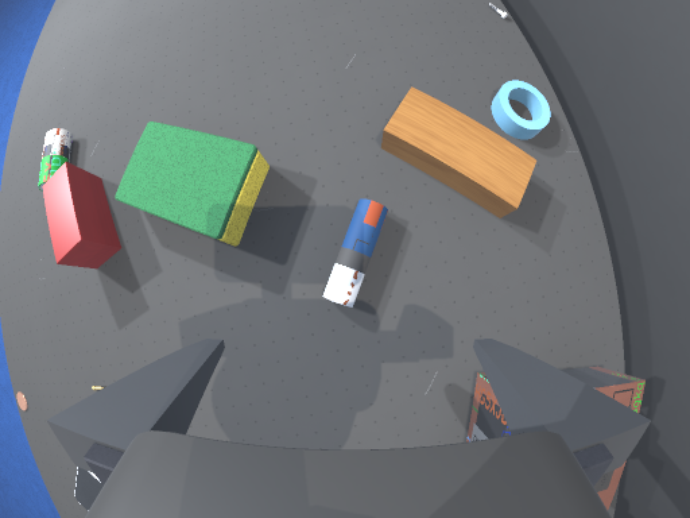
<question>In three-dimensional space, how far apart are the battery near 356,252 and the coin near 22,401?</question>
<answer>42.9 cm</answer>
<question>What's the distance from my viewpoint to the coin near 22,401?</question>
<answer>22.6 cm</answer>
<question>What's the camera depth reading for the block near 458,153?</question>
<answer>20.1 cm</answer>
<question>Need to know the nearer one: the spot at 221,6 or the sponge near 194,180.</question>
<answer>the sponge near 194,180</answer>
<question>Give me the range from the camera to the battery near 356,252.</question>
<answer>20.7 cm</answer>
